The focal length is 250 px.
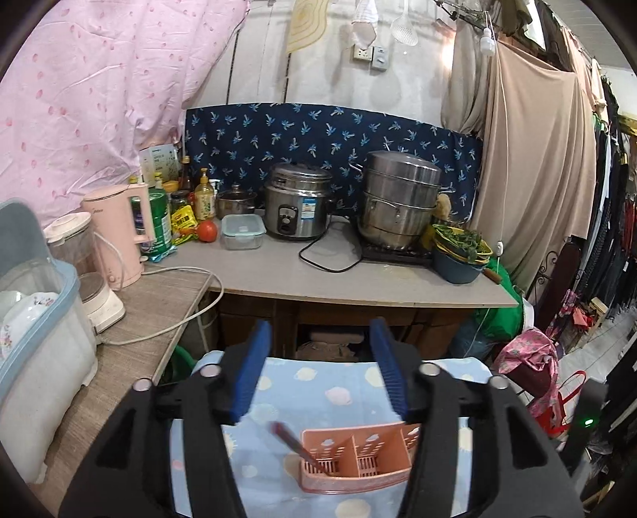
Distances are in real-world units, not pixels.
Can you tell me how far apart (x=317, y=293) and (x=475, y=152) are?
3.463 feet

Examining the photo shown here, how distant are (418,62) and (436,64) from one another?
113 mm

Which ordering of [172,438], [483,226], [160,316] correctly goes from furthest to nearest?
[483,226] → [160,316] → [172,438]

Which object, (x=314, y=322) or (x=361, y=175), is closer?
(x=314, y=322)

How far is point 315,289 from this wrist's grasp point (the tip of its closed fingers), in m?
0.535

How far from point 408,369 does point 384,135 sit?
1102 mm

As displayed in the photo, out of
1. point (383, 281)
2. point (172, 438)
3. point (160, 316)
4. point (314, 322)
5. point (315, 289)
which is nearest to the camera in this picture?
point (172, 438)

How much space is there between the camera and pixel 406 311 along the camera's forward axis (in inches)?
32.68

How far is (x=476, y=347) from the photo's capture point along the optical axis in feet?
3.118

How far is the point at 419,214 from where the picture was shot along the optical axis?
0.778 m

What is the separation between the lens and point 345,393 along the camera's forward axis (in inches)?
16.54

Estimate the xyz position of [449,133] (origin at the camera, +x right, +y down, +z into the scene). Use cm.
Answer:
(63.2, -60.6, 95.3)

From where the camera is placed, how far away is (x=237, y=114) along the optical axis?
0.912 meters

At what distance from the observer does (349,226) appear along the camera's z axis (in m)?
1.117

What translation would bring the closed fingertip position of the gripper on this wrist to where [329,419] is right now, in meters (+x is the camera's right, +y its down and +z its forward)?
(0.019, 0.249, 0.235)

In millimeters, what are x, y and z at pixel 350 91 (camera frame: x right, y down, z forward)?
(151, -802, 971)

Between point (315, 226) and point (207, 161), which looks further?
point (207, 161)

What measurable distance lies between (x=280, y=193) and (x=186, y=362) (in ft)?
2.077

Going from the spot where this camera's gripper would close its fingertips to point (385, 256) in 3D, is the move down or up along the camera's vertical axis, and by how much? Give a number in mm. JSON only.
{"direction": "up", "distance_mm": 42}

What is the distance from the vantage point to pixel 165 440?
55 mm

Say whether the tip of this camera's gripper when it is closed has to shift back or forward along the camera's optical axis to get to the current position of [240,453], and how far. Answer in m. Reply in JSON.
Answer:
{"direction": "forward", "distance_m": 0.153}

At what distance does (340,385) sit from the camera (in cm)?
43.5

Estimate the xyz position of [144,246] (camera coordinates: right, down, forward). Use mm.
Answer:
(-541, -38, 617)

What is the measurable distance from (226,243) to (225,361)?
0.748 metres

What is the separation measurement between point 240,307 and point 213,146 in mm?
755

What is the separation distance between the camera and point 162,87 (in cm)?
61.5

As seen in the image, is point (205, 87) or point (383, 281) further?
point (205, 87)
